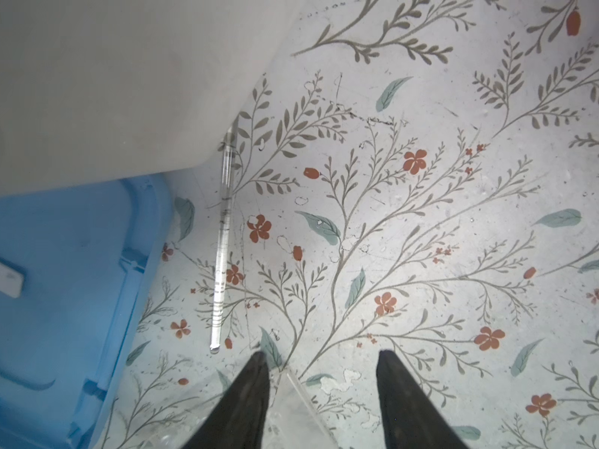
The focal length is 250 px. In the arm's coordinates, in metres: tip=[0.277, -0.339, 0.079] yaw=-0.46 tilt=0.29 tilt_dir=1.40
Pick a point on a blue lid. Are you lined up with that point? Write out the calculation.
Blue lid: pixel (58, 291)
Where the gripper would land: (333, 281)
Offset right in the image ≈ -0.192 m
Offset up in the image ≈ -0.009 m
Image right, in the arm's axes = (cos(yaw), sin(yaw)) = (cos(-0.46), sin(-0.46)) = (0.896, -0.444)
Image up, in the arm's axes = (-sin(yaw), cos(yaw)) = (0.444, 0.896)
Move = offset right × image right + offset up × image up = -0.192 × (0.896, -0.444) + (-0.009) × (0.444, 0.896) = (-0.176, 0.077) m
Goal = tip + move = (0.277, -0.339) + (-0.176, 0.077) = (0.101, -0.262) m
Distance to move = √((-0.176)² + 0.077²) = 0.192 m
Lined up (within 0.02 m)? 0.192 ≥ 0.02, so no
